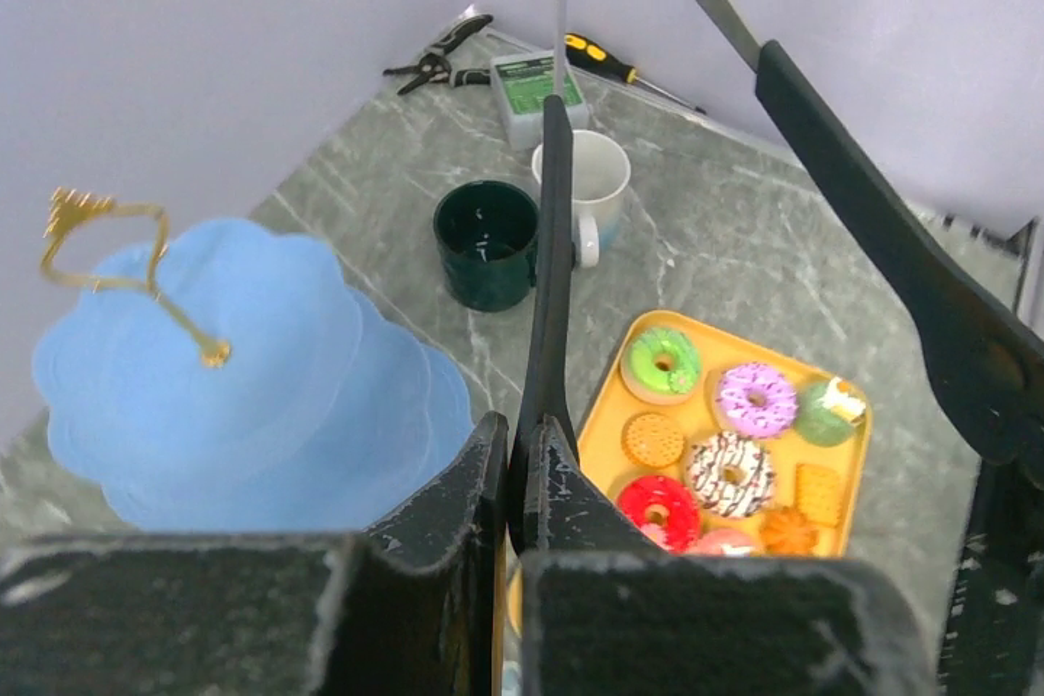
### To get the orange square biscuit more centred, should the arm rotate the camera a bit right?
Yes

### If y increases upward from the bottom of the image, is the y of the green mug minus the y of the orange square biscuit negative or positive?
Positive

### If you packed items into a bag while scanning the picture left to right, would the orange square biscuit go in after the red doughnut?
Yes

### Suppose the gripper picks items starting from the bottom of the frame and working up. Which of the orange square biscuit or the green mug does it pick first?
The orange square biscuit

### Switching this landscape shot to portrait by rotating it 90 degrees to the right, is the green mug above or below the red doughnut?
Above

